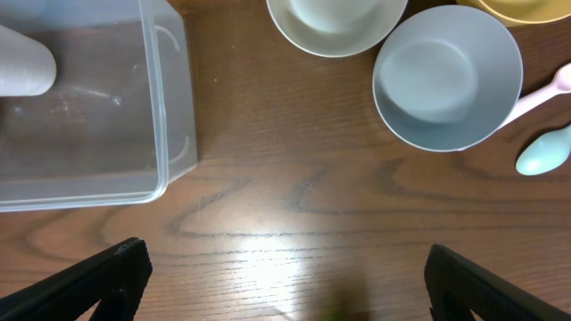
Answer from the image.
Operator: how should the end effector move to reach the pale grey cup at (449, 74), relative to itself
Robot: right: 6.3 inches; up: 1.2 inches; forward: 8.6 inches
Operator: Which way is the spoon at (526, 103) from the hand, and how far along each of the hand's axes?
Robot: right: 9.0 inches; up: 0.3 inches; forward: 7.7 inches
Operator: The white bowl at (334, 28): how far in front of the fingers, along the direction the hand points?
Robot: 9.5 inches
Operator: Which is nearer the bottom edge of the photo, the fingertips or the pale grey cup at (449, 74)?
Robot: the fingertips
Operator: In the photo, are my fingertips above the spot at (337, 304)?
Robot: yes
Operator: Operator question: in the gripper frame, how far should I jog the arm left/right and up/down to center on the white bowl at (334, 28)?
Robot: right: 1.9 inches; up: 2.8 inches
